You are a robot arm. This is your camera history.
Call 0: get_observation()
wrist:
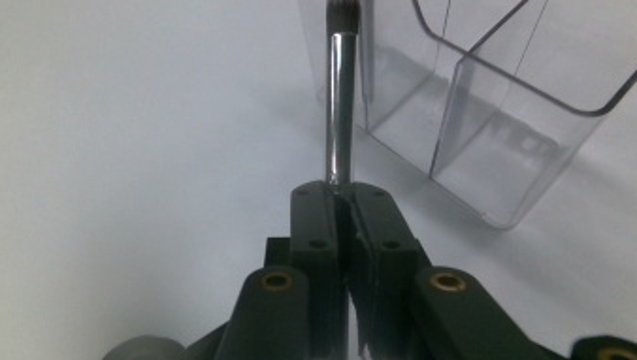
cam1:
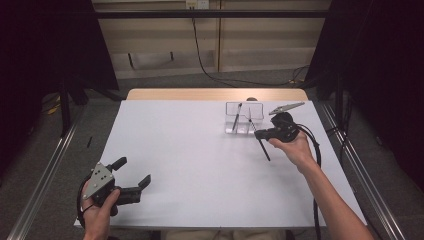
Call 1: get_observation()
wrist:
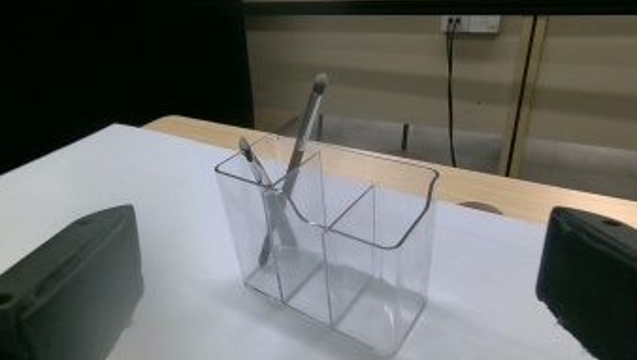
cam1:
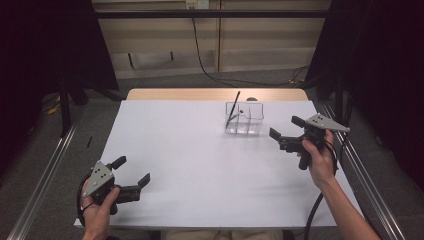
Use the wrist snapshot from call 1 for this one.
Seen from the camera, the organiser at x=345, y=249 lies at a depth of 22.0 cm.
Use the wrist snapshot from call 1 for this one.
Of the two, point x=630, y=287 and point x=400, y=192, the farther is point x=400, y=192.
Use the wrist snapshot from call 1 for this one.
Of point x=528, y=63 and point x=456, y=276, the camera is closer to point x=456, y=276.
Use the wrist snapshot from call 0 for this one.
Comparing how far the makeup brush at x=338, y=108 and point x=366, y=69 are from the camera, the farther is point x=366, y=69.
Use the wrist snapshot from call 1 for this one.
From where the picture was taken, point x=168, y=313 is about 28.8 cm away.
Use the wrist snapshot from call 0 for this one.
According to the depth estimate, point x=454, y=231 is 19.0 cm from the camera.
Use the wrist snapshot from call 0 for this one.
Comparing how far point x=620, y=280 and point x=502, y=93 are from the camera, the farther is point x=620, y=280.
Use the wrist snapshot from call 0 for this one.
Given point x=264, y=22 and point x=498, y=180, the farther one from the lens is point x=264, y=22.
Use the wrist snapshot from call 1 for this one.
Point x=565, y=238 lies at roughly 8.3 cm from the camera.
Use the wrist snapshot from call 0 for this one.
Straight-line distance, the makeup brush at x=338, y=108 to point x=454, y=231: 12.9 cm.
